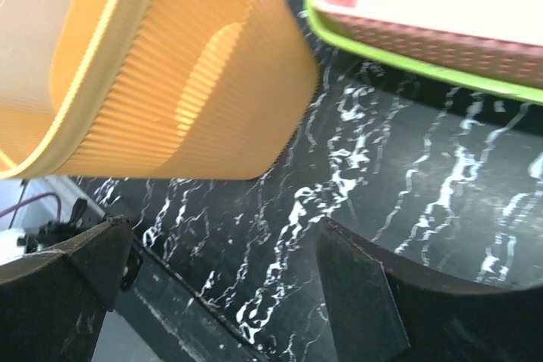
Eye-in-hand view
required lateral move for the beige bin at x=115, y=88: left
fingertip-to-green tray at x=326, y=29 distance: 26.2 cm
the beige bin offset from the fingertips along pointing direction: 7.5 cm
